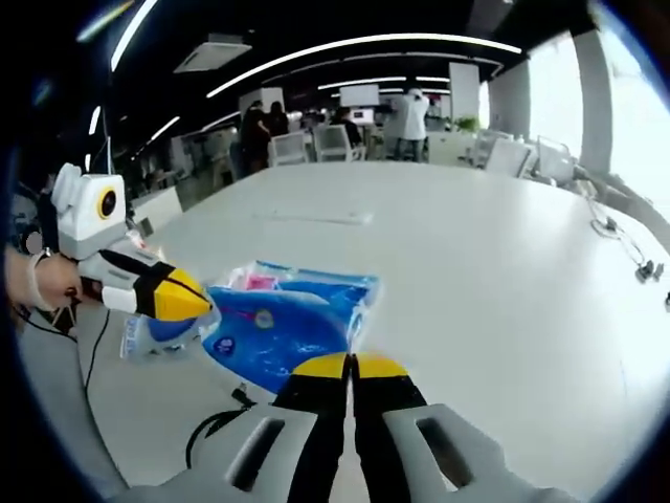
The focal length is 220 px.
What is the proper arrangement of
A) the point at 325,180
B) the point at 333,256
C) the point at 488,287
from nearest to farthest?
the point at 488,287
the point at 333,256
the point at 325,180

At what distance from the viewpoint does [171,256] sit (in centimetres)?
41.0

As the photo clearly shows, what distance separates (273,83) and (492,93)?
5125 mm

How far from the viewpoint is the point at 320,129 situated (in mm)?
2486

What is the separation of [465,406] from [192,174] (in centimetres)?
540.3

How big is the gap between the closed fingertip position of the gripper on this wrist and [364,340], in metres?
0.090

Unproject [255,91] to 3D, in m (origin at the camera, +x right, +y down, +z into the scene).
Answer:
(-2.001, -3.639, 3.635)

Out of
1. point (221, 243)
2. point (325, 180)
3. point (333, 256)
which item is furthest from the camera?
point (325, 180)

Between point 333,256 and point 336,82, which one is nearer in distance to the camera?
point 333,256

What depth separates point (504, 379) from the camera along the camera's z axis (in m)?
0.144

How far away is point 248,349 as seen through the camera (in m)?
0.138

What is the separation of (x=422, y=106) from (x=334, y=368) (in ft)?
9.454

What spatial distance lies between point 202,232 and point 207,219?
98mm

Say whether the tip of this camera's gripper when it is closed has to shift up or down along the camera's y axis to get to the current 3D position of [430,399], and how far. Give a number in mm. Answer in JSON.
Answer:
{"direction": "down", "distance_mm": 68}

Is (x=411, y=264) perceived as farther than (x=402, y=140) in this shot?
No

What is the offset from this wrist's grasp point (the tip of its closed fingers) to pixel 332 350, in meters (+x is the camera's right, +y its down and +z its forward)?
(-0.020, 0.004, 0.002)

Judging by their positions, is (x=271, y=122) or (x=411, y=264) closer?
(x=411, y=264)

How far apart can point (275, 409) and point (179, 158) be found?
5330 millimetres

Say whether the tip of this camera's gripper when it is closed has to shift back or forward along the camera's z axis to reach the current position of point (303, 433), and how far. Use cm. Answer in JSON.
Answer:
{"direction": "back", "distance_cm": 7.9}

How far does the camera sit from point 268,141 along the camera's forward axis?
9.289ft

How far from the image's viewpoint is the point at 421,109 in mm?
2134

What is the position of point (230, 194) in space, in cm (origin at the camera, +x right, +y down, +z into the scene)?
(-45.3, -24.0, 76.7)

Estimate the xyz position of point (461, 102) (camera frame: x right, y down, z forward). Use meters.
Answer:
(2.632, -3.498, 3.658)

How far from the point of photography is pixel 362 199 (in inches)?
20.91

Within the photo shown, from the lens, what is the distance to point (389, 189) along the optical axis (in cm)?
58.3

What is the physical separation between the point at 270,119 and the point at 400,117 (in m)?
1.889

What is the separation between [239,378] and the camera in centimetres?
17.9
